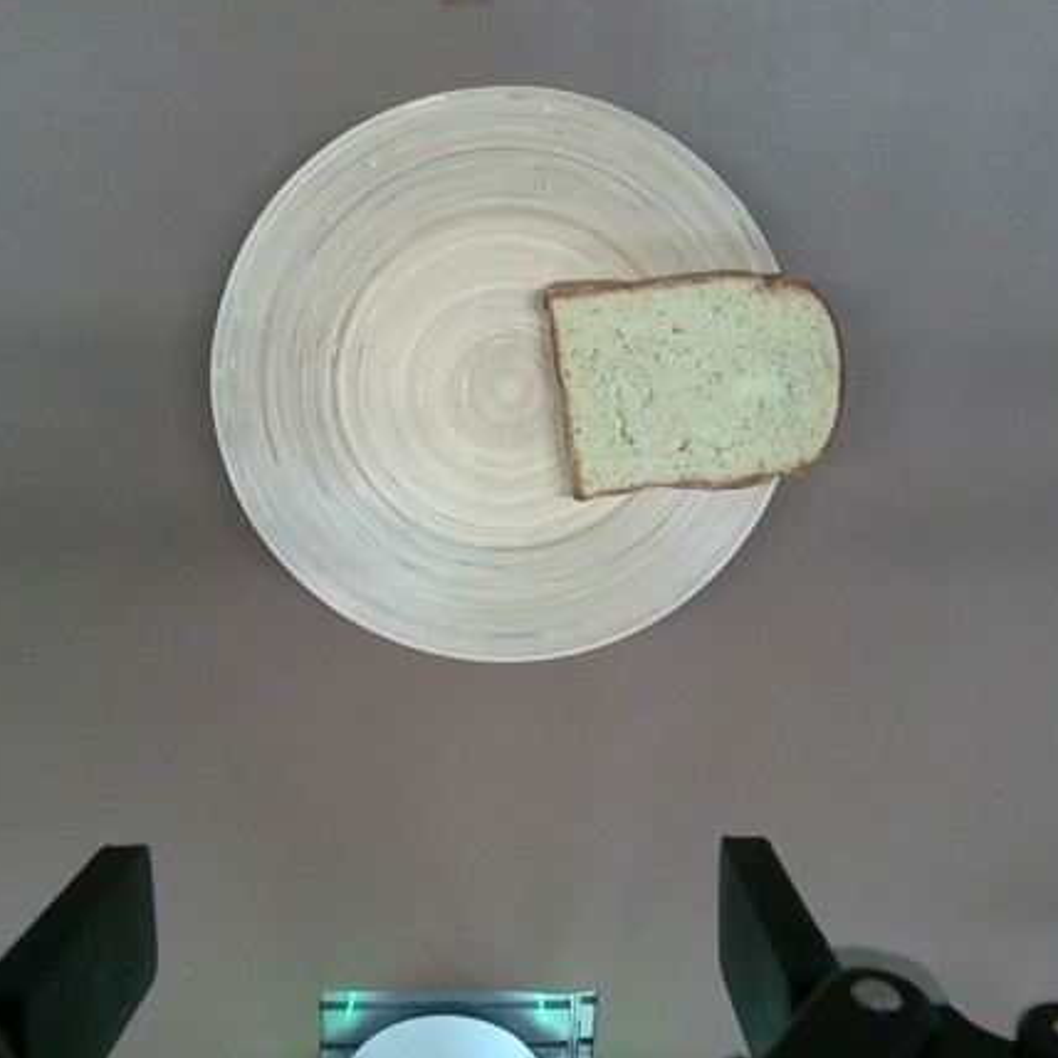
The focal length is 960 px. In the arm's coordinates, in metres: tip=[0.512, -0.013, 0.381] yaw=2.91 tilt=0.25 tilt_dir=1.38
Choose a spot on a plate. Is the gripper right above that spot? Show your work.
Plate: pixel (423, 389)
Going straight down, the gripper lands at: (474, 380)
Offset right in the image ≈ -0.028 m
Offset up in the image ≈ -0.004 m
Image right, in the arm's axes = (cos(yaw), sin(yaw)) = (cos(2.91), sin(2.91)) = (-0.973, 0.230)
Image up, in the arm's axes = (-sin(yaw), cos(yaw)) = (-0.230, -0.973)
Move = offset right · image right + offset up · image up = -0.028 · (-0.973, 0.230) + (-0.004) · (-0.230, -0.973) = (0.028, -0.003) m
Target = tip + move = (0.512, -0.013) + (0.028, -0.003) = (0.540, -0.016) m
Length of the move = √(0.028² + (-0.003)²) = 0.028 m
Lined up (within 0.02 m)? 0.028 ≥ 0.02, so no
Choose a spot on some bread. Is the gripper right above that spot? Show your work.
Bread: pixel (698, 379)
Going straight down, the gripper lands at: (474, 380)
Offset right in the image ≈ 0.115 m
Offset up in the image ≈ 0.006 m
Image right, in the arm's axes = (cos(yaw), sin(yaw)) = (cos(2.91), sin(2.91)) = (-0.973, 0.230)
Image up, in the arm's axes = (-sin(yaw), cos(yaw)) = (-0.230, -0.973)
Move = offset right · image right + offset up · image up = 0.115 · (-0.973, 0.230) + 0.006 · (-0.230, -0.973) = (-0.113, 0.021) m
Target = tip + move = (0.512, -0.013) + (-0.113, 0.021) = (0.399, 0.008) m
Length of the move = √((-0.113)² + 0.021²) = 0.115 m
Lined up (within 0.02 m)? 0.115 ≥ 0.02, so no
